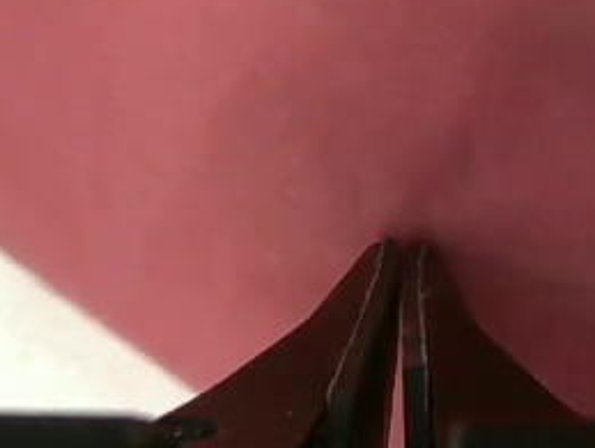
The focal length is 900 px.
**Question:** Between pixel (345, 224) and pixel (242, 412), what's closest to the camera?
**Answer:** pixel (242, 412)

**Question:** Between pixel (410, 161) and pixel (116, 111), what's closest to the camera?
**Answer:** pixel (410, 161)

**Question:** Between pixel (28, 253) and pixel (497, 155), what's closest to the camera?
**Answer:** pixel (497, 155)

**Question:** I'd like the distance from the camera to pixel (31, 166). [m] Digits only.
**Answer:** 0.195

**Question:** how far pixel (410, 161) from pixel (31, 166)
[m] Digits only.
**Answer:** 0.088

